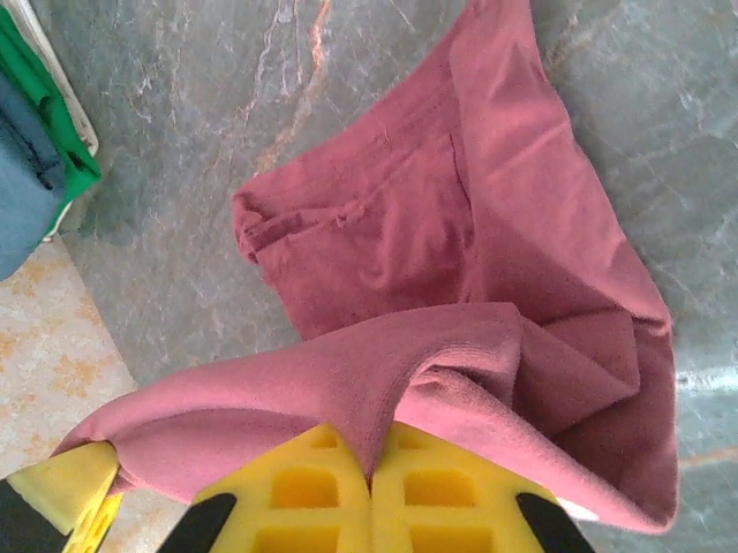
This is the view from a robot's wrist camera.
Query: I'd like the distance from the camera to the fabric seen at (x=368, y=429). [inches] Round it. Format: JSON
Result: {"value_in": 3}
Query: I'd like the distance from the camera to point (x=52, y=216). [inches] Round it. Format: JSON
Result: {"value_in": 14}
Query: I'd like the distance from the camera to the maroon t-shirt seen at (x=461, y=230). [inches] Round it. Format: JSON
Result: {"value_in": 8}
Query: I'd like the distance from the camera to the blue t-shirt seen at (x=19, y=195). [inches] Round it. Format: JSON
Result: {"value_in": 13}
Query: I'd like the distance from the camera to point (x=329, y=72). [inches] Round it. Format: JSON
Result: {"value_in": 9}
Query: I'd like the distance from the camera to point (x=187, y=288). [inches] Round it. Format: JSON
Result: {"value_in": 15}
